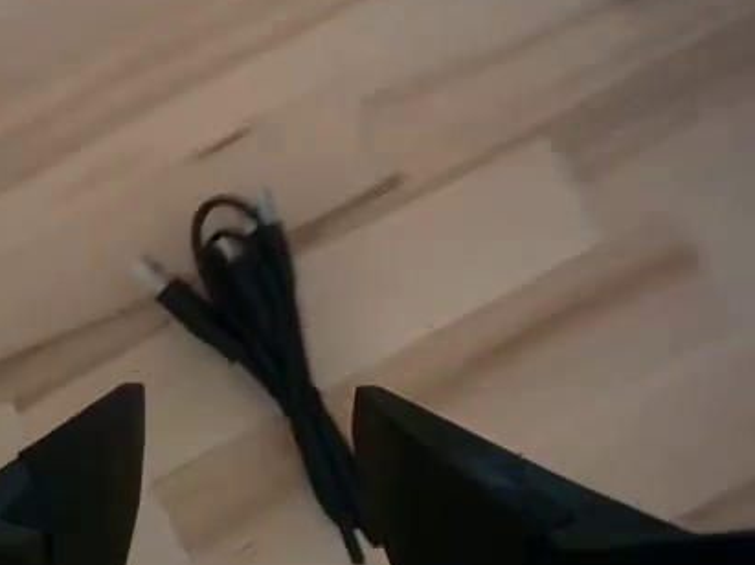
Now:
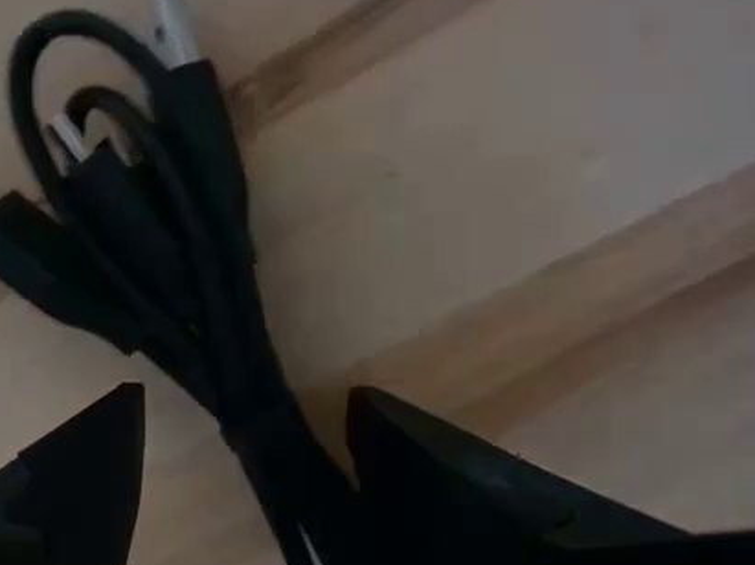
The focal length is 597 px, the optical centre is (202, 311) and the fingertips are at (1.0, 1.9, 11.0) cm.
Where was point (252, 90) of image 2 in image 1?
[298, 234]
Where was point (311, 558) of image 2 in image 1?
[337, 492]
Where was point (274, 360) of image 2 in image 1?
[307, 370]
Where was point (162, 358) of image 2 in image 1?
[252, 365]
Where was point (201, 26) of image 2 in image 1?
[278, 204]
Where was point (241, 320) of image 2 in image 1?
[296, 343]
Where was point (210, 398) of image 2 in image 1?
[280, 391]
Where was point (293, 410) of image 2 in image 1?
[320, 402]
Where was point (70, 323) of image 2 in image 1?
[206, 342]
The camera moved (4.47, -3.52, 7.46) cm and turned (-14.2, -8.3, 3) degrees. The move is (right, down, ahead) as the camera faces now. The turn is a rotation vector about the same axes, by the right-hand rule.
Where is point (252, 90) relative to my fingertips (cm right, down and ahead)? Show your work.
Same point in image 1: (298, 234)
Lens distortion: small
Without the rotation = (298, 234) rotated by (14.2, 8.3, -3) degrees = (391, 61)
Shift in x = 391 - 252 = 139 px
Pixels from centre = 391 - 202 = 189 px
Depth = (focal length × move right - pixels from centre × move ahead) / shift = (597 × 4.47 - 189 × 7.46) / 139 = (2668.59 - 1409.94) / 139 = 1258.65 / 139 = 9.1 cm
Right of the camera = (x - centre x) × depth / focal length = (252 - 202) × 9.1 / 597 = 0.8 cm
Down from the camera = (y - centre y) × depth / focal length = (90 - 311) × 9.1 / 597 = -3.4 cm
From the fingertips = (right, down, depth) - fingertips = (0.8, -3.4, 9.1) - (1.0, 1.9, 11.0) = (-0.2, -5.3, -1.9) cm
Between the fingers? no
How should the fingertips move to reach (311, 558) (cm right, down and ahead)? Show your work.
Same point in image 1: (337, 492)
Lens distortion: small
Without the rotation = (337, 492) rotated by (14.2, 8.3, -3) degrees = (430, 334)
Shift in y = 334 - 558 = -224 px
Pixels from centre = 334 - 311 = 23 px
Depth = (focal length × move down - pixels from centre × move ahead) / shift = (597 × (-3.52) - 23 × 7.46) / (-224) = (-2101.44 - 171.58) / (-224) = -2273.02 / (-224) = 10.1 cm
Right of the camera = (x - centre x) × depth / focal length = (311 - 202) × 10.1 / 597 = 1.8 cm
Down from the camera = (y - centre y) × depth / focal length = (558 - 311) × 10.1 / 597 = 4.2 cm
From the fingertips = (right, down, depth) - fingertips = (1.8, 4.2, 10.1) - (1.0, 1.9, 11.0) = (0.8, 2.3, -0.9) cm
Between the fingers? no
